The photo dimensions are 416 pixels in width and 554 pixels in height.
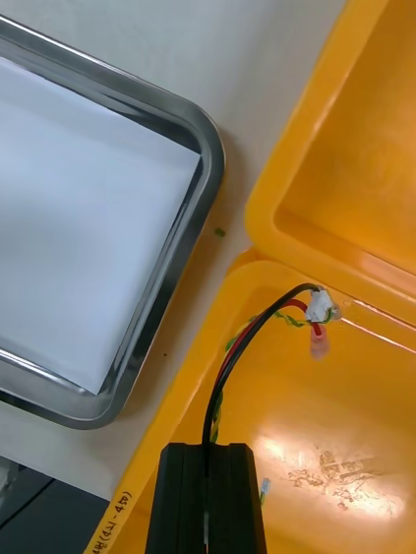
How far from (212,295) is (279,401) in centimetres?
10.5

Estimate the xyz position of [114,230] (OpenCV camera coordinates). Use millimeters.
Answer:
(-67, -33, 279)

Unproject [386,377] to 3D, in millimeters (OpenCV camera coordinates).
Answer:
(138, 78, 301)

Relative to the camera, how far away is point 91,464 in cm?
35.8

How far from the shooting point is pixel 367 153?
25.1cm

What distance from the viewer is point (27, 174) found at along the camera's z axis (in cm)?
27.1

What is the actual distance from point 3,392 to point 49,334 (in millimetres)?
55

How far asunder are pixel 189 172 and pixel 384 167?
129 millimetres

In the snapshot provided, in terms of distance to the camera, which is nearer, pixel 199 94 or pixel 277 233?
pixel 277 233

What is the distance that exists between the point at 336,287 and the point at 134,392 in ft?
0.643

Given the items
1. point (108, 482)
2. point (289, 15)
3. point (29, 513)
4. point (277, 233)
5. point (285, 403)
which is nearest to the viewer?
point (277, 233)

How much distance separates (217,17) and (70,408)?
29.9cm

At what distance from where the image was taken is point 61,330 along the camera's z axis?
0.311 meters

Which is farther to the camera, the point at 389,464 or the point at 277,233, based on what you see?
the point at 389,464

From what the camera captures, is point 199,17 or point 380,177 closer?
point 199,17

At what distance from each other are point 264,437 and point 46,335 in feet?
0.651

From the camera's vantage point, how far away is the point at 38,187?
0.274 meters

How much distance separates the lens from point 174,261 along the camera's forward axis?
25.8 cm

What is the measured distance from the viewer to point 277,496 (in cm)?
34.9

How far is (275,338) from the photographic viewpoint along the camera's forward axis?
0.298 metres

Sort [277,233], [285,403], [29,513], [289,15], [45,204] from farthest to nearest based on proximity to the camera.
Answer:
[29,513] → [285,403] → [45,204] → [289,15] → [277,233]

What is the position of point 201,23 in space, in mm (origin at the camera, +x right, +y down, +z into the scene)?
(-4, -158, 235)

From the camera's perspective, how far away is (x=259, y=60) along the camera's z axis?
0.786 feet
